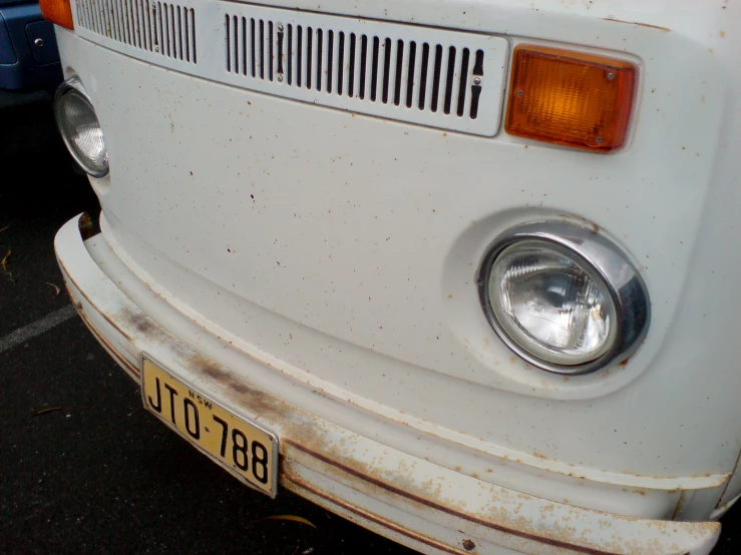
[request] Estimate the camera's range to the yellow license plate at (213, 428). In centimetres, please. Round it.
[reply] Close to 170 centimetres.
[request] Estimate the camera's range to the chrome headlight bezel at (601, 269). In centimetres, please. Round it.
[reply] Close to 132 centimetres.
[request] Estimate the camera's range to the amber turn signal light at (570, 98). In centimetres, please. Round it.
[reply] Close to 129 centimetres.
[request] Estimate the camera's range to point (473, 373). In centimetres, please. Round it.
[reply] Close to 147 centimetres.
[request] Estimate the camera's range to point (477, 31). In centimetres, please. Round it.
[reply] Close to 130 centimetres.
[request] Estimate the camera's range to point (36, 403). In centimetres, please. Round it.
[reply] Close to 242 centimetres.
